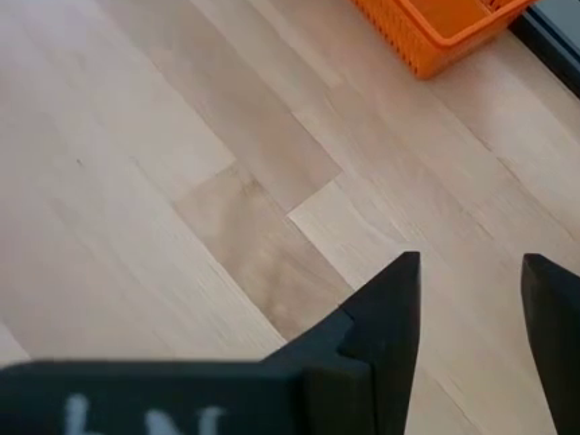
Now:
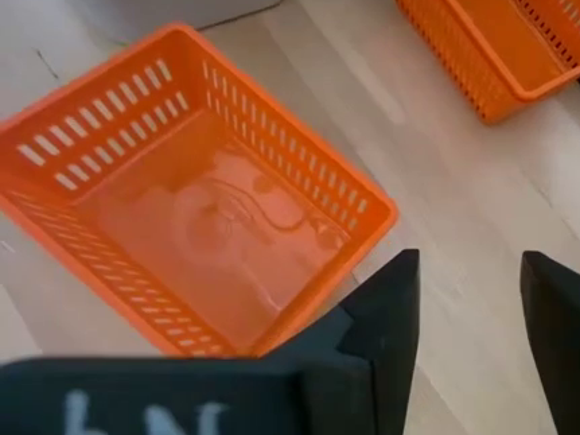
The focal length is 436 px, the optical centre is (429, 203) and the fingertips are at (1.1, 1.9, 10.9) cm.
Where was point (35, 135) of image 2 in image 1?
out of view
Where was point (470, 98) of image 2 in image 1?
[402, 56]
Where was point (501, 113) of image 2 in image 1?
[430, 66]
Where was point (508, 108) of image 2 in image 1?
[435, 60]
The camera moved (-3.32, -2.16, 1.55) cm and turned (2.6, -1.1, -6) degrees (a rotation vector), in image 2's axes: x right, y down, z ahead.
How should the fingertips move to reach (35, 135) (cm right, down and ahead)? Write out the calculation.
Match in image 1: out of view, so can't triangulate
Depth by eye ≈ 20.0 cm
Right of the camera ≈ -18.3 cm
Down from the camera ≈ -3.2 cm
Offset = (right, down, depth) − fingertips = (-18.3, -3.2, 20.0) − (1.1, 1.9, 10.9) = (-19.4, -5.1, 9.1) cm
Would closing now pinch that exact spot? no
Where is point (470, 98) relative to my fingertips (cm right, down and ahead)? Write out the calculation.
Match in image 1: (402, 56)
Lens distortion: small
Corrected for the turn = (402, 56) rotated by (-2.6, 1.1, 6) degrees = (425, 76)
Shift in x = 425 − 470 = -45 px
Pixels from centre = 425 − 429 = -4 px
Depth = (focal length × move right − pixels from centre × move ahead) ÷ shift = (436 × (-3.32) − (-4) × 1.55) ÷ (-45) = (-1447.52 − (-6.2)) ÷ (-45) = -1441.32 ÷ (-45) = 32.0 cm
Right of the camera = (x − centre x) × depth ÷ focal length = (470 − 429) × 32.0 ÷ 436 = 3.0 cm
Down from the camera = (y − centre y) × depth ÷ focal length = (98 − 203) × 32.0 ÷ 436 = -7.7 cm
Offset = (right, down, depth) − fingertips = (3.0, -7.7, 32.0) − (1.1, 1.9, 10.9) = (1.9, -9.6, 21.1) cm
Would closing now pinch that exact spot? no
